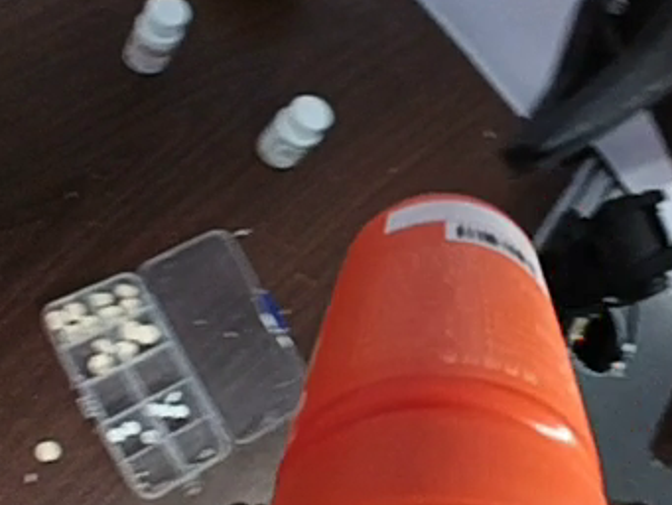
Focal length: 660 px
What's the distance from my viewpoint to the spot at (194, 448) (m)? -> 0.395 meters
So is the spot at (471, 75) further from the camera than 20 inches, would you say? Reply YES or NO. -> YES
